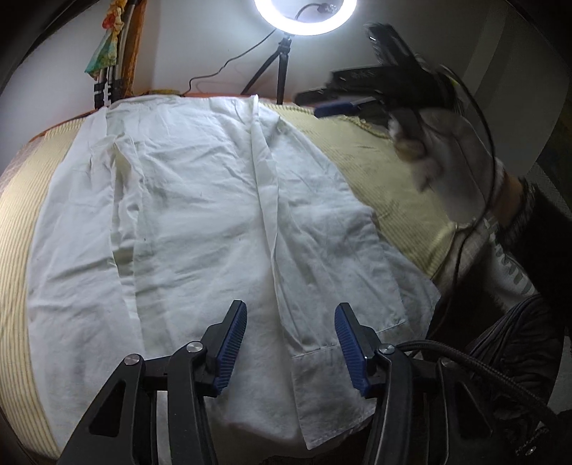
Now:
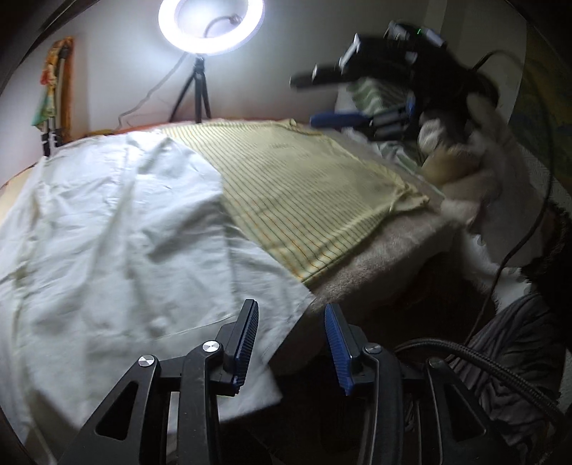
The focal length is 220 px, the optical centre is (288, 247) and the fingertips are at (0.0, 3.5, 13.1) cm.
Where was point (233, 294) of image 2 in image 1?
[402, 302]
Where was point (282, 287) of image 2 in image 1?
[422, 285]
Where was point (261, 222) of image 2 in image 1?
[390, 228]
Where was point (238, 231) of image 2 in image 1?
[386, 238]
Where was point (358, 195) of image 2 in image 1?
[434, 210]
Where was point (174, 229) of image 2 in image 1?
[340, 236]
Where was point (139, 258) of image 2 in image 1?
[313, 259]
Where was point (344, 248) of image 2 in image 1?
[441, 257]
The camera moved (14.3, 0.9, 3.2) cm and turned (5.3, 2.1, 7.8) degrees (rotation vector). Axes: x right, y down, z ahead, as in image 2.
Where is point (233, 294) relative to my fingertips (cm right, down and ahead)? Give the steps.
Match in image 1: (402, 302)
Lens distortion: too large to triangulate
Depth: about 15.3 cm
Right of the camera: about -4.0 cm
Down from the camera: about 3.5 cm
Offset = (right, down, depth) - fingertips = (-4.0, 3.5, 15.3) - (0.0, 3.5, 13.1) = (-4.0, 0.0, 2.2) cm
Between the fingers? no
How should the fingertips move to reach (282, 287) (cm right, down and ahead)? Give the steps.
Match in image 1: (422, 285)
Lens distortion: too large to triangulate
Depth: about 16.5 cm
Right of the camera = (x - centre x) * depth / focal length = (282 - 288) * 16.5 / 220 = -0.5 cm
Down from the camera = (y - centre y) * depth / focal length = (287 - 247) * 16.5 / 220 = 3.0 cm
Offset = (right, down, depth) - fingertips = (-0.5, 3.0, 16.5) - (0.0, 3.5, 13.1) = (-0.5, -0.5, 3.4) cm
Between the fingers? no
